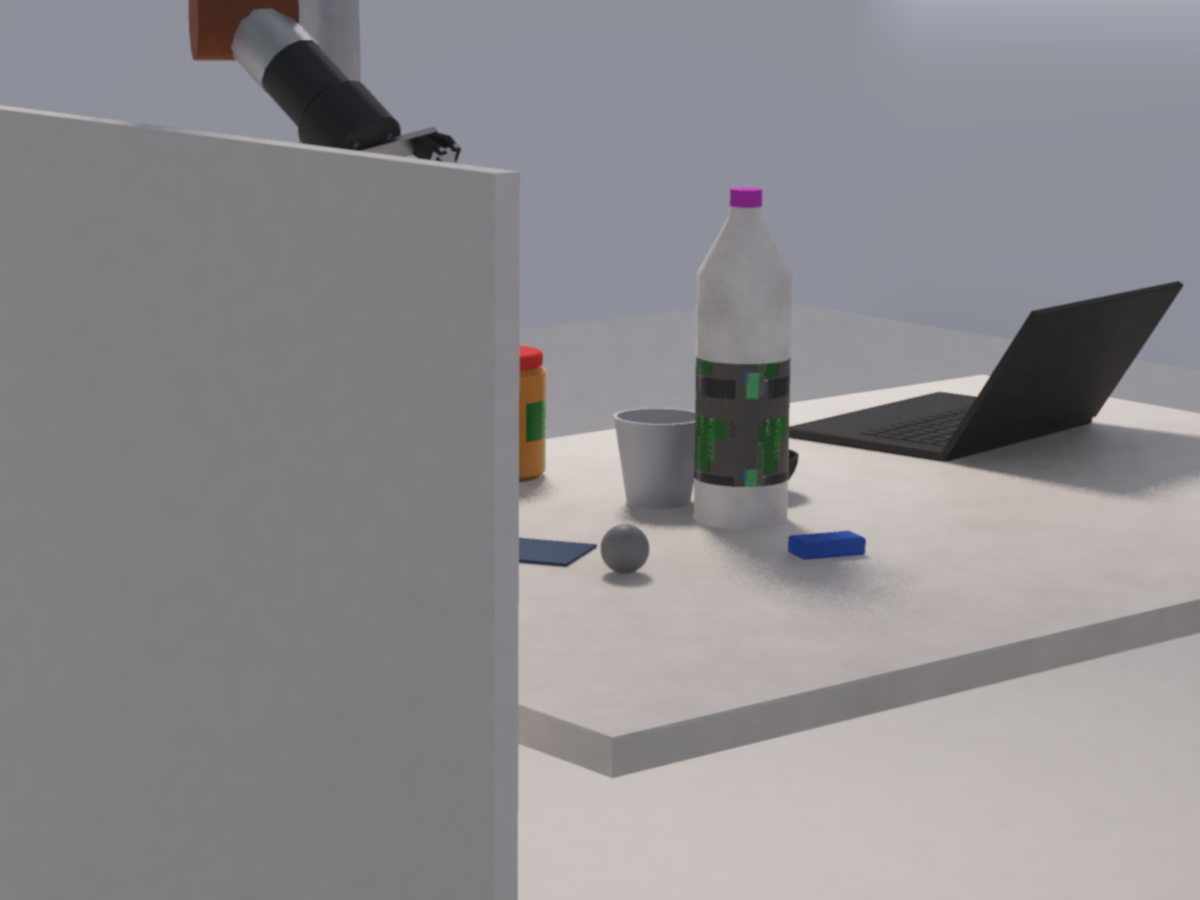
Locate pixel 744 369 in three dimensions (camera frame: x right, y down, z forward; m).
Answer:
(0.132, -0.074, 2.639)

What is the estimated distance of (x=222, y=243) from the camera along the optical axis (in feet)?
6.939

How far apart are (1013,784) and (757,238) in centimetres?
172.7

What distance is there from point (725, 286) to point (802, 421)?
23.76 inches

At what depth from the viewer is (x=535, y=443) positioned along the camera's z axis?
9.412 ft

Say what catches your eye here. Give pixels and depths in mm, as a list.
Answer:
- block (826, 545): 2553 mm
- ball (624, 548): 2469 mm

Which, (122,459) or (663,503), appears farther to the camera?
(663,503)

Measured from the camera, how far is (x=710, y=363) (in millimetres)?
2652

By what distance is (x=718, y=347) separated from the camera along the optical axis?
2643 millimetres

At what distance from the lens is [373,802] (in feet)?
6.721

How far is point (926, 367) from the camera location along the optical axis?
7783mm

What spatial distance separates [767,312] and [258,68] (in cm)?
56.9

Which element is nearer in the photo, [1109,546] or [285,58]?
[285,58]

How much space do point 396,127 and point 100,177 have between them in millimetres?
234

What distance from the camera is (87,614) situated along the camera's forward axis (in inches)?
91.97

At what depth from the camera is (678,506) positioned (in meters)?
2.759

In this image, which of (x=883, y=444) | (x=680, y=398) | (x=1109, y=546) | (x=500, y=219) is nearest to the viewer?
(x=500, y=219)

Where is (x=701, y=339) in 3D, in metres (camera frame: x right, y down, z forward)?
(0.094, -0.102, 2.660)
